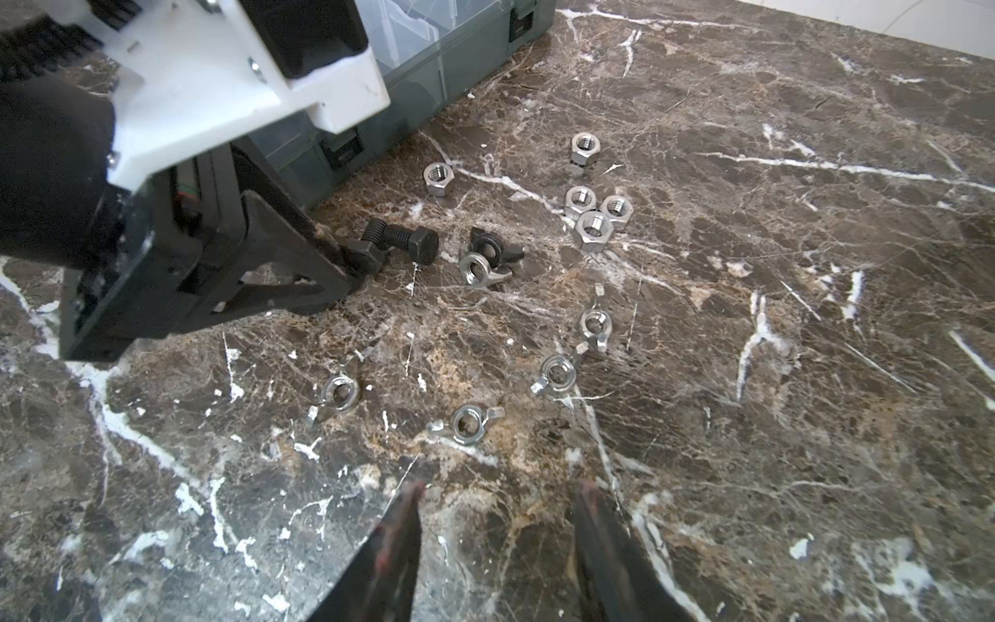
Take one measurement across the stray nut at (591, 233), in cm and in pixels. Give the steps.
Actual span ≈ 2.8 cm
Endpoints: (583, 250), (601, 213)
Apparent span = √((601 - 583)² + (250 - 213)²) = 41 px
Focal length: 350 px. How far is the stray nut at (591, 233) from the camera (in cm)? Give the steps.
Distance from the camera = focal length × actual span / apparent span = 350 × 2.8 / 41 = 23.9 cm
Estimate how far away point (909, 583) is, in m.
0.163
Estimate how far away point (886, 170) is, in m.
0.264
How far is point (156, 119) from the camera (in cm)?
10.9
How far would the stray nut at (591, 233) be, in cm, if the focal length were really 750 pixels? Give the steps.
Distance from the camera = focal length × actual span / apparent span = 750 × 2.8 / 41 = 51.2 cm
